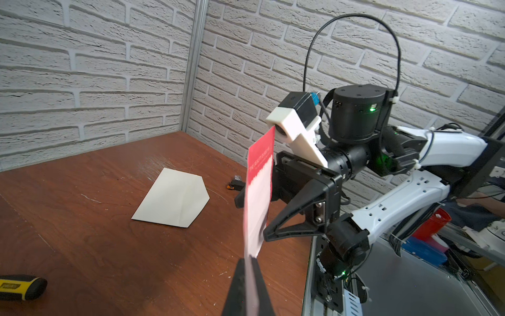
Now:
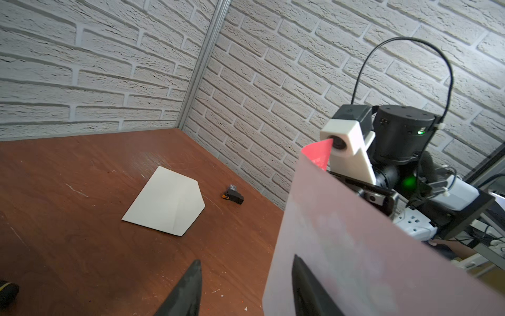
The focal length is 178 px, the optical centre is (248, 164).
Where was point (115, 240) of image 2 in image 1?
[127, 236]
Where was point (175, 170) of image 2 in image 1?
[180, 169]
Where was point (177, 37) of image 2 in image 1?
[163, 42]
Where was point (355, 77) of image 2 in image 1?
[346, 41]
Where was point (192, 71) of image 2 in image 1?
[185, 73]
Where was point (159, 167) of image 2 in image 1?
[164, 168]
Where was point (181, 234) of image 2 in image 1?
[187, 225]
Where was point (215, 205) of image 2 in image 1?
[220, 196]
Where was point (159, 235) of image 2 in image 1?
[166, 228]
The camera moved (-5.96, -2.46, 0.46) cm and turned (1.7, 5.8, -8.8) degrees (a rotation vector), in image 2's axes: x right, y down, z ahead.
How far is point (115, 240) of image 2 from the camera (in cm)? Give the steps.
Match in image 1: (127, 236)
Lens distortion: small, but non-square pixels can throw off triangulation
Depth by eye ≈ 33.8 cm
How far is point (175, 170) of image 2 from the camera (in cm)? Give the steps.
Match in image 1: (180, 169)
Lens distortion: small
Without the rotation = (180, 169) rotated by (-1.7, -5.8, 8.8) degrees = (158, 162)
Shift in x = 158 - 175 = -17 px
Pixels from centre = 158 - 248 = -90 px
Depth = (focal length × move right - pixels from centre × move ahead) / shift = (178 × (-5.96) - (-90) × 0.46) / (-17) = (-1060.88 - (-41.4)) / (-17) = -1019.48 / (-17) = 60.0 cm
